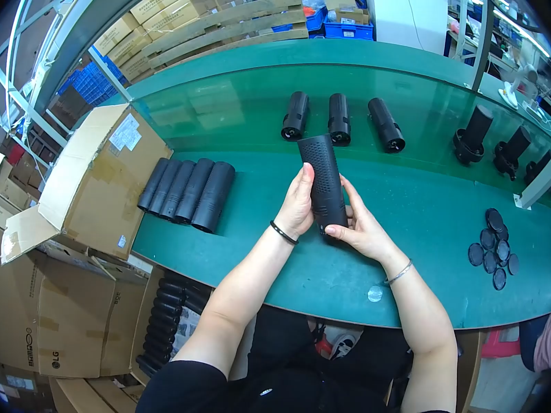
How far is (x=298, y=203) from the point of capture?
325 millimetres

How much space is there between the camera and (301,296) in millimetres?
363

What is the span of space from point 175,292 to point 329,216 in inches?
33.49

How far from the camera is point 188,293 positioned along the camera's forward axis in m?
0.85

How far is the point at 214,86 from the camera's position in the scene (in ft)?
4.98

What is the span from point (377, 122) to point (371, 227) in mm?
309

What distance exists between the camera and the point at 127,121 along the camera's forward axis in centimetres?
42.9

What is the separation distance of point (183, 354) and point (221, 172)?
0.39m

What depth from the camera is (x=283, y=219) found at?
337 mm

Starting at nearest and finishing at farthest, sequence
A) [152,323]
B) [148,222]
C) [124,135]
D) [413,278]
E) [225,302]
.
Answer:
[413,278], [225,302], [124,135], [148,222], [152,323]

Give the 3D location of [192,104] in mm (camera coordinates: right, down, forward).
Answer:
(-743, -920, 1652)

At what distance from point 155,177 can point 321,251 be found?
18.97 inches

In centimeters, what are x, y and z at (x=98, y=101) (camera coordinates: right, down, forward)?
(-185.0, -112.2, 144.0)

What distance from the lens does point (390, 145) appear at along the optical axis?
43.8 cm

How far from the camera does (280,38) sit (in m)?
0.91

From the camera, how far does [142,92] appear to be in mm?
1057

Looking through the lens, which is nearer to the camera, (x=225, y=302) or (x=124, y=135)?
(x=225, y=302)

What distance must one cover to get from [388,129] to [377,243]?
29.4 centimetres

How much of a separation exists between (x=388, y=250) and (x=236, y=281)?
0.825 ft

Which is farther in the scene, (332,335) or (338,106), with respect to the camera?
(332,335)

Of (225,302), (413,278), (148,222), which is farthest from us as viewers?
(148,222)

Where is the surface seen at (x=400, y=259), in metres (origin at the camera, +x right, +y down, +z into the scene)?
(0.199, 0.083, 0.288)

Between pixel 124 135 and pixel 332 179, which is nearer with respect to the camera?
pixel 332 179
